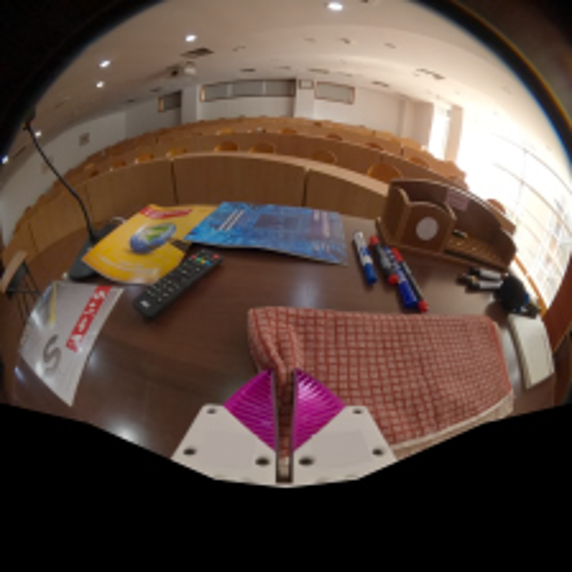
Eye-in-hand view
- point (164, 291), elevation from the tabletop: 1.8 cm.
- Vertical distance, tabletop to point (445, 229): 7.4 cm.
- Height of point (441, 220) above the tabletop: 9.0 cm.
